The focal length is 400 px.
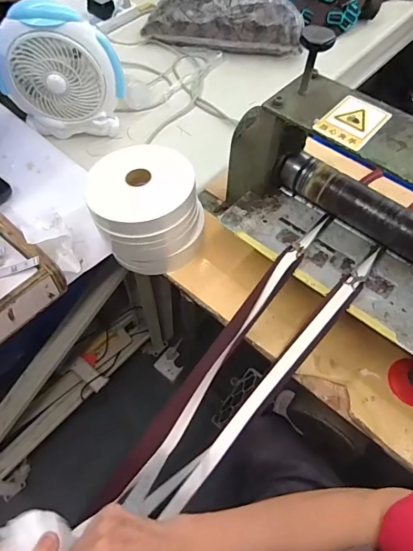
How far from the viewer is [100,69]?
2.587 ft

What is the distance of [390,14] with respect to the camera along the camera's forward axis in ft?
4.137

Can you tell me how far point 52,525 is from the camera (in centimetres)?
35.8

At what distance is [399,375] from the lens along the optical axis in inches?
22.65

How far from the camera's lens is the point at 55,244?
0.681m

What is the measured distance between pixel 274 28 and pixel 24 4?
2.114 feet

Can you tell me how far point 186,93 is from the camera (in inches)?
40.73

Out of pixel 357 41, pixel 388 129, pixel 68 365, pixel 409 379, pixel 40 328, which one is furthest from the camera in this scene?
pixel 357 41

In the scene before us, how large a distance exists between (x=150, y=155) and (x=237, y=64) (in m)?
0.659

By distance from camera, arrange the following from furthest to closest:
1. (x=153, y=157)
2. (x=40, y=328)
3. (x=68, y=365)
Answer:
(x=68, y=365) → (x=40, y=328) → (x=153, y=157)

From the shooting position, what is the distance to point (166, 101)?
1017 millimetres

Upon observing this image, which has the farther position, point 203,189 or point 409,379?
point 203,189

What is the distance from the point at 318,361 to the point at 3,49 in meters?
0.801

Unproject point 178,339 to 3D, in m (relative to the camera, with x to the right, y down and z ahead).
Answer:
(-0.098, 0.224, 1.380)

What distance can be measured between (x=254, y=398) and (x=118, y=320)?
765mm

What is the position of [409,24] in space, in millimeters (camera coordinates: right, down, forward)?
(685, -845, 1338)

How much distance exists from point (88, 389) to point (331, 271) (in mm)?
792

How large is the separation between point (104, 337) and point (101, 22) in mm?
928

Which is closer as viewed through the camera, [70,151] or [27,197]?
[27,197]

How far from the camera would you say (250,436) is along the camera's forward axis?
722mm

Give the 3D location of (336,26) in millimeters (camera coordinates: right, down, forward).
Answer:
(389, -749, 1192)

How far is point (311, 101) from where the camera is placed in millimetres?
525

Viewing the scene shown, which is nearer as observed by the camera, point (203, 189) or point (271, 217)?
point (271, 217)
